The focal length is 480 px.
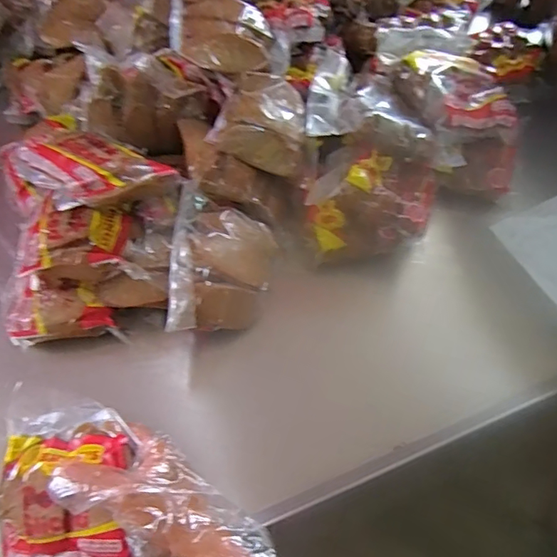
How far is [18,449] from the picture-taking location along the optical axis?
37.4cm

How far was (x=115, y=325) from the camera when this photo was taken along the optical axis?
45.4 centimetres

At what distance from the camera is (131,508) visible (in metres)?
0.316

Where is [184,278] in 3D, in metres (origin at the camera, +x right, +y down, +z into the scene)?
(-0.085, 0.002, 0.429)

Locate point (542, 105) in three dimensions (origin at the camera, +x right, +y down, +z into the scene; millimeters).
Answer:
(401, -258, 776)

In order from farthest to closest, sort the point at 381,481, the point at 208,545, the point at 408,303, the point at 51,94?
the point at 381,481 > the point at 408,303 > the point at 51,94 > the point at 208,545

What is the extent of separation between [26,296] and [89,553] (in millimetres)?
246

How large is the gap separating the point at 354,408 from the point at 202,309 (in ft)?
1.859

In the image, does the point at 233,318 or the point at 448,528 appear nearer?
the point at 233,318

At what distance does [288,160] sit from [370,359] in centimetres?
51.0

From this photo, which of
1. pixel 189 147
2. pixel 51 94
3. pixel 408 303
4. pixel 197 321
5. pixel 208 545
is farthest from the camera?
pixel 408 303

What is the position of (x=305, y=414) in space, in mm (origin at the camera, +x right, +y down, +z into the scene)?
(52, 272, 916)

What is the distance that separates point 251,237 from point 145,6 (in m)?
0.287

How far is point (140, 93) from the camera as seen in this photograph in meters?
0.506

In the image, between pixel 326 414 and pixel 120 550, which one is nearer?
pixel 120 550

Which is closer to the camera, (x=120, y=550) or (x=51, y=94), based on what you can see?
(x=120, y=550)

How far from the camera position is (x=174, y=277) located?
1.408 ft

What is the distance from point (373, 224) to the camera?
1.637 ft

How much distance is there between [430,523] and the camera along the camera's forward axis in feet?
3.650

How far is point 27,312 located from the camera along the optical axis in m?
0.453

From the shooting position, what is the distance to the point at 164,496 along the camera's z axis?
0.325m

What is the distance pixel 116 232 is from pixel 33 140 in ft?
0.378

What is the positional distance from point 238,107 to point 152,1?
0.550 ft
